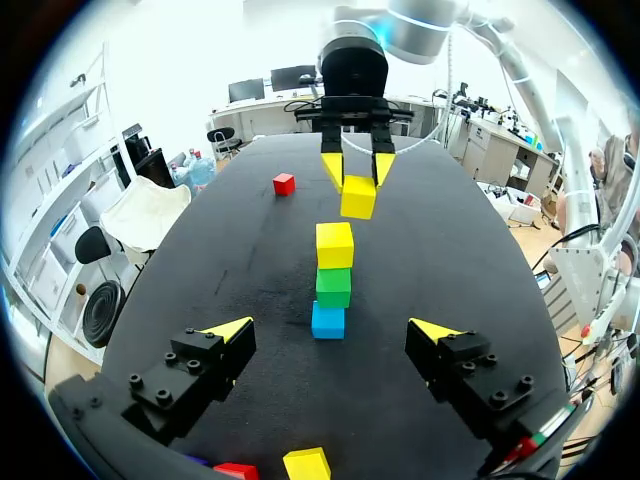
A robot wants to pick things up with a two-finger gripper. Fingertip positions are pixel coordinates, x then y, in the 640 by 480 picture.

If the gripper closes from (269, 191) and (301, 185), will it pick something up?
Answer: Yes

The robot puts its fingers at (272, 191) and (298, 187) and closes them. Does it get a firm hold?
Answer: Yes

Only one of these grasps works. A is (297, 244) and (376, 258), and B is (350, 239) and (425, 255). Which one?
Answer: A

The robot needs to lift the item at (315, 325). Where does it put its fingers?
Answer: [[314, 234], [369, 292]]

